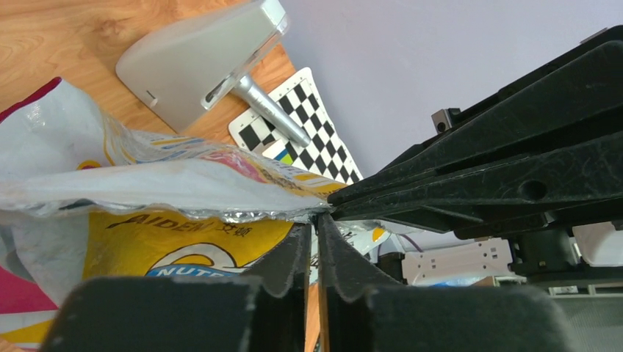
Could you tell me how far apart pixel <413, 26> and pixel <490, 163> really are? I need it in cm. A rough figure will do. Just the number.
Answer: 61
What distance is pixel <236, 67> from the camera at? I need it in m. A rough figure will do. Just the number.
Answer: 0.35
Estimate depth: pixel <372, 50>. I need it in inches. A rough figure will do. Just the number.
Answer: 28
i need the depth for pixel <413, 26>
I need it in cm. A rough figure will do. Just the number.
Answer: 65
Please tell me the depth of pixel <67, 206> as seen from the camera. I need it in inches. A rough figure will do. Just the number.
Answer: 4
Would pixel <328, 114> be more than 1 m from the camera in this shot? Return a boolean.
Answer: false
